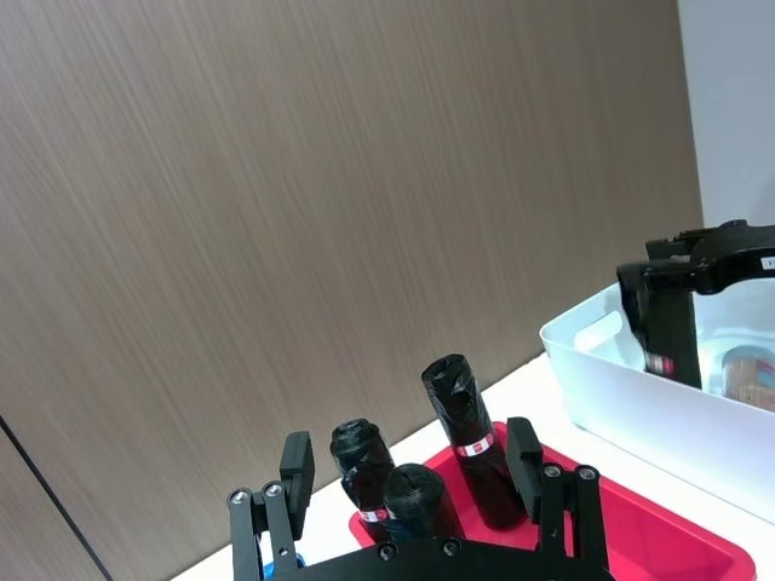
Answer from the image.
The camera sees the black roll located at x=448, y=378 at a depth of forty centimetres.
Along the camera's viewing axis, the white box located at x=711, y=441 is thirty-eight centimetres out.
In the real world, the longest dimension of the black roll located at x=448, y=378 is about sixteen centimetres.
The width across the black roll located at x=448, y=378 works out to four centimetres.
